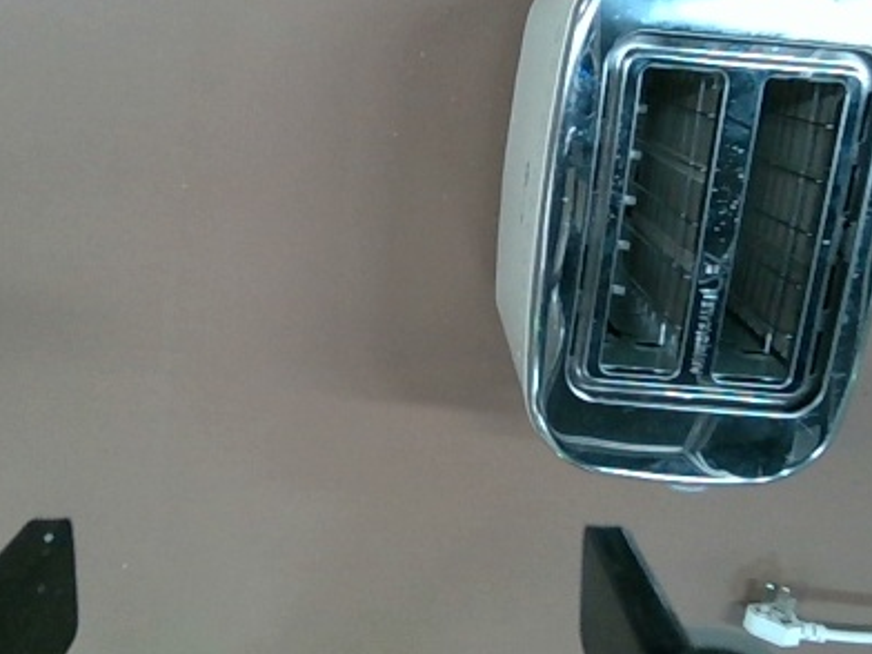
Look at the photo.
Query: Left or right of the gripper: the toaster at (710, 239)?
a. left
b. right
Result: b. right
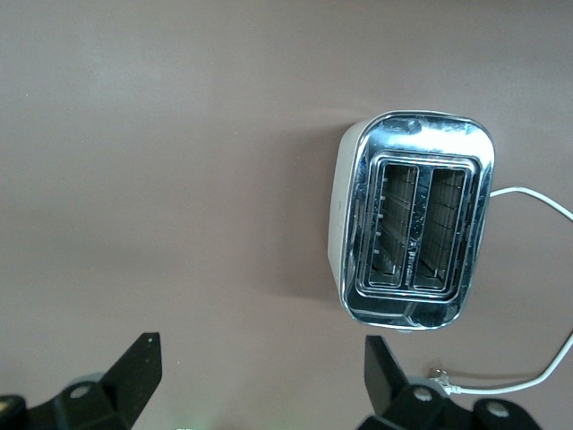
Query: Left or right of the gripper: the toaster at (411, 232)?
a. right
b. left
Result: a. right
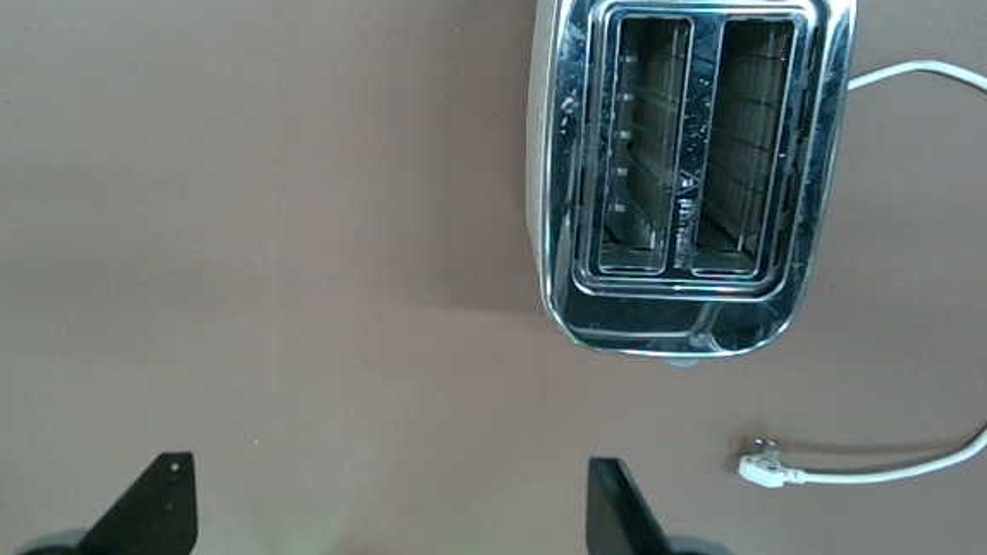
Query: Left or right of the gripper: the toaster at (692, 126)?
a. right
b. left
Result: a. right
